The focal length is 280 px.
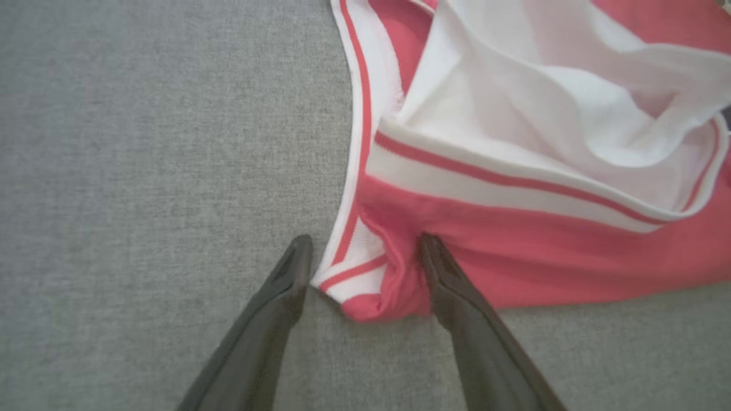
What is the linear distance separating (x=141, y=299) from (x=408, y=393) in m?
0.091

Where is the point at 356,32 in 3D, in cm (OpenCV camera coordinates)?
(-0.4, -8.9, 13.2)

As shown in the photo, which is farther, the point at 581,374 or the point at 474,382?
the point at 581,374

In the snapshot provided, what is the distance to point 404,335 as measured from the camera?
0.097 metres

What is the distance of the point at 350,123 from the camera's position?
0.116 m

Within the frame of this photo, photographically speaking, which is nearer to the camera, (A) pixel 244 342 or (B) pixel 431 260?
(A) pixel 244 342

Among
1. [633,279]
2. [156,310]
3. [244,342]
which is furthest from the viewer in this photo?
[633,279]

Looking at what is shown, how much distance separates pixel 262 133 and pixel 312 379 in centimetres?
9.0

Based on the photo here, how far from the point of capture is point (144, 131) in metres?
0.101

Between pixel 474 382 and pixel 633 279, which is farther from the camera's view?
pixel 633 279

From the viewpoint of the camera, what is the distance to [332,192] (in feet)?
0.346

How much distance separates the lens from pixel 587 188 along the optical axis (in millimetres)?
81

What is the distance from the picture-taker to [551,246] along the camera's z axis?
0.100 meters

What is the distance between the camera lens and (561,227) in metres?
0.094

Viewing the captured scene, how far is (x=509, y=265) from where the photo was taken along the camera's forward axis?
103 millimetres

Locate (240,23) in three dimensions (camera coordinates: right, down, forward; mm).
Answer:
(-57, -89, 125)

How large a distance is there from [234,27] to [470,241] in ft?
0.452

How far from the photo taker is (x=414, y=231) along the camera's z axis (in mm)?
97

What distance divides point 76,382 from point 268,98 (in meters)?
0.114

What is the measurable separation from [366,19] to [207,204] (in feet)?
0.383

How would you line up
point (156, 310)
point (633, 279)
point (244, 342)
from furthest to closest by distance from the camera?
point (633, 279) → point (156, 310) → point (244, 342)

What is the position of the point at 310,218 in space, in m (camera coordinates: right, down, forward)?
(-0.020, 0.000, 0.101)
